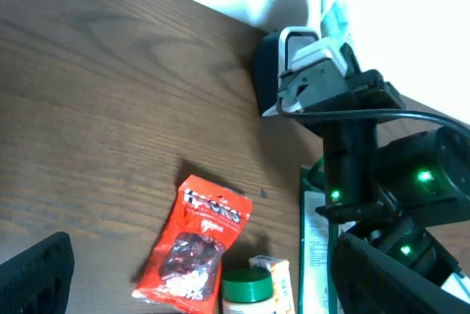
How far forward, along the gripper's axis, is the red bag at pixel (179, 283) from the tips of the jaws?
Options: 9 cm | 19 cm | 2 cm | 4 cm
19 cm

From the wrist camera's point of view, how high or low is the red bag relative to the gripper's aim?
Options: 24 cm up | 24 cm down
24 cm down

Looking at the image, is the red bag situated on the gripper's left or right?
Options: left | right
left

